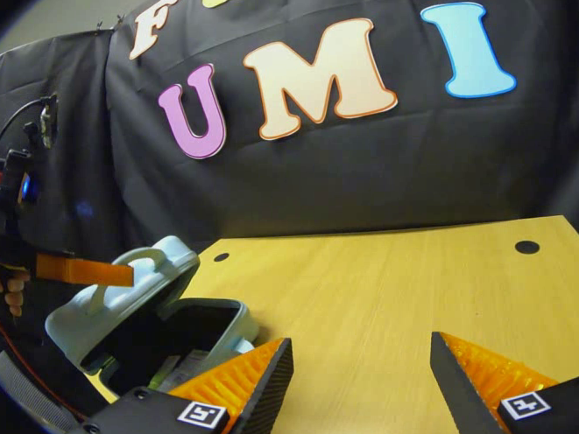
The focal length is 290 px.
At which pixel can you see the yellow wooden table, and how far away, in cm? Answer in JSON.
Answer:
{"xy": [409, 291], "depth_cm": 46.1}

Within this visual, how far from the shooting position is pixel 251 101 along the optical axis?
0.667 m

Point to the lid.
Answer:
[120, 308]

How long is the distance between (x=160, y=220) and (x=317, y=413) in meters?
0.897

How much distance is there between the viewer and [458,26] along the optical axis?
0.413 m

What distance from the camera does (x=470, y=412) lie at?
0.199ft

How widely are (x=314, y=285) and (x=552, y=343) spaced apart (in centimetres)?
46.5

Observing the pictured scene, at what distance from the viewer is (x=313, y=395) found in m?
0.316

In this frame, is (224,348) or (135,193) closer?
(224,348)

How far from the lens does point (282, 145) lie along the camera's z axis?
27.22 inches

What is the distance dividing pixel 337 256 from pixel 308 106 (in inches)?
16.41

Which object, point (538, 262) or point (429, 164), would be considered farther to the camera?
point (429, 164)

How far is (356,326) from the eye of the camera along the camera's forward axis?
42.5 cm

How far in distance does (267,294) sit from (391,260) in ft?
0.927

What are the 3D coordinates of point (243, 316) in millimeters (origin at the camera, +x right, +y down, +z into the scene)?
(-83, 186, 441)

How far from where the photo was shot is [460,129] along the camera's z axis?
51.4 cm

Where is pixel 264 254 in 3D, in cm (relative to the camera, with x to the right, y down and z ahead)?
(-7.2, 11.5, 76.7)

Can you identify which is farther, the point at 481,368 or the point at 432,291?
the point at 432,291

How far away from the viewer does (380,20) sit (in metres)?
0.482
